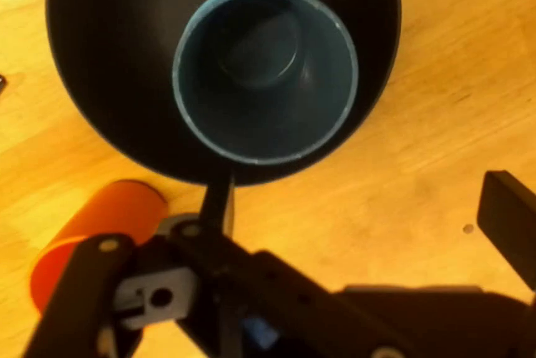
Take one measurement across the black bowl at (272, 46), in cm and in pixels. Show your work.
Actual size ≈ 16.8 cm
Opposite edges: (51, 46), (397, 46)
Size in the image = 397 − 51 = 346 px
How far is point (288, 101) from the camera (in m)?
0.265
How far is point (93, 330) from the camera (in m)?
0.082
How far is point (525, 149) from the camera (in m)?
0.333
